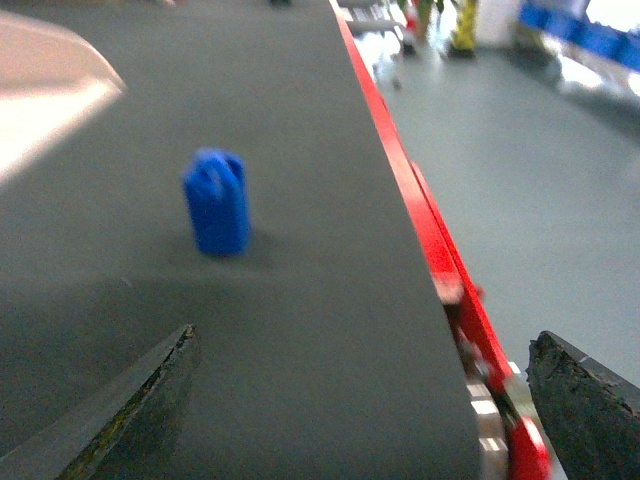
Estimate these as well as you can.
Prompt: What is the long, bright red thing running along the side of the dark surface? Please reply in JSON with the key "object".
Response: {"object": "red edge strip"}

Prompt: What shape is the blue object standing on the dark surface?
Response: Roughly cylindrical

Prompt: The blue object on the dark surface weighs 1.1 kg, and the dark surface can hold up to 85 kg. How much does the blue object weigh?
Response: The blue object weighs 1.1 kg.

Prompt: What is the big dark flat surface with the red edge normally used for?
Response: It looks like a tabletop or workbench, which is normally used for putting things on and working at.

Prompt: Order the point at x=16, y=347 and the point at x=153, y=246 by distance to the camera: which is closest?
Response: The point at x=16, y=347

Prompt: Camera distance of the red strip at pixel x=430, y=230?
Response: Roughly 45.2 cm

